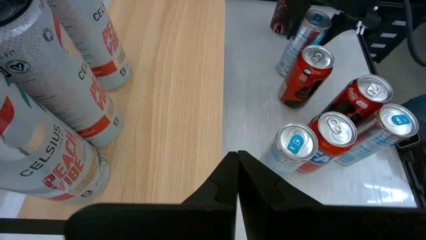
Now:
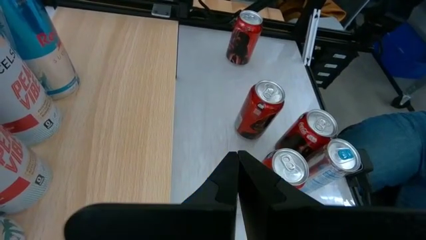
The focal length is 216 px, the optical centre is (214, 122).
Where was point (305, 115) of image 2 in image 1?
[356, 80]
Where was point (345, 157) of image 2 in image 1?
[399, 122]
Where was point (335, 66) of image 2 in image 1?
[394, 35]
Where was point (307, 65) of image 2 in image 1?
[359, 34]
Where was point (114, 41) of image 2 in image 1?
[168, 10]
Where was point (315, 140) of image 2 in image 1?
[365, 106]
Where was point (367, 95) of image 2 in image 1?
out of view
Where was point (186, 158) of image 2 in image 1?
[230, 123]
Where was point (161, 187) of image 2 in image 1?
[213, 136]
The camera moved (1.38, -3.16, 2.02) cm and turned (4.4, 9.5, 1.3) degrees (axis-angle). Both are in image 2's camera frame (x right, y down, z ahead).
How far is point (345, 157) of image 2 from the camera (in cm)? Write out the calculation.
Same point in image 1: (399, 122)
Lens distortion: small
With the camera's turn undone = (399, 122) rotated by (-4.4, -9.5, -1.3) degrees = (345, 134)
Parallax in y = 134 - 157 = -23 px
Pixels from centre = 134 - 122 = 12 px
Depth = (focal length * move down - pixels from centre * move ahead) / parallax = (216 * (-3.16) - 12 * 2.02) / (-23) = (-682.56 - 24.24) / (-23) = -706.8 / (-23) = 30.7 cm
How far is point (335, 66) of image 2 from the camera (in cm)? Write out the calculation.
Same point in image 1: (394, 35)
Lens distortion: small
With the camera's turn undone = (394, 35) rotated by (-4.4, -9.5, -1.3) degrees = (335, 59)
Parallax in y = 59 - 66 = -7 px, too small to triangulate
Estimated depth ~ 76.9 cm
